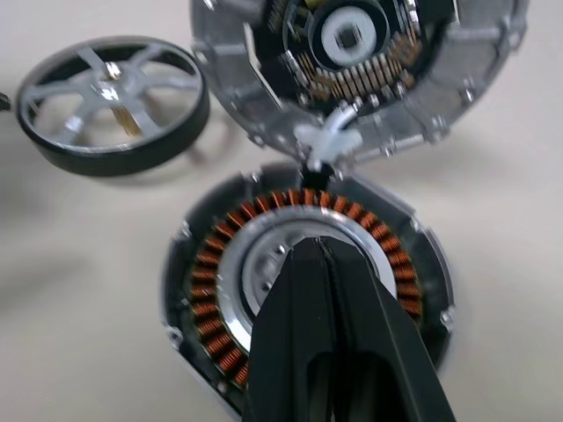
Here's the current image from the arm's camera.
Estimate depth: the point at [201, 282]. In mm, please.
It's 117 mm away.
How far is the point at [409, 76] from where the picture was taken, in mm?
108 mm from the camera.
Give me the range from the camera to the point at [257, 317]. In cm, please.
It's roughly 6.7 cm from the lens.
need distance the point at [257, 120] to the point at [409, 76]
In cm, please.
5.1 cm or so.
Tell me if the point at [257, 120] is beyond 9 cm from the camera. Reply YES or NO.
YES
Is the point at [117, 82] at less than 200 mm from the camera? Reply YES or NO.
YES
